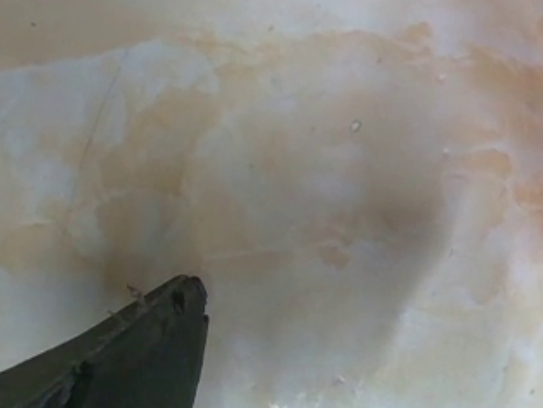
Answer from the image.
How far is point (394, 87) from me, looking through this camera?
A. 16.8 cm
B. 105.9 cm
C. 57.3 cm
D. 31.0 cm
A. 16.8 cm
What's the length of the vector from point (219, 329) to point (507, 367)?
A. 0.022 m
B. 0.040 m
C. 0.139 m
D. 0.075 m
D. 0.075 m
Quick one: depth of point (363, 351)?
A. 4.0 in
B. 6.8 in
B. 6.8 in
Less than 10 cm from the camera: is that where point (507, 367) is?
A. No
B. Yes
A. No
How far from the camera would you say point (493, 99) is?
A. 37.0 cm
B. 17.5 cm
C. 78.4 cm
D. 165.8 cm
B. 17.5 cm
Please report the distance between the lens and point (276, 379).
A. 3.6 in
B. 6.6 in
B. 6.6 in
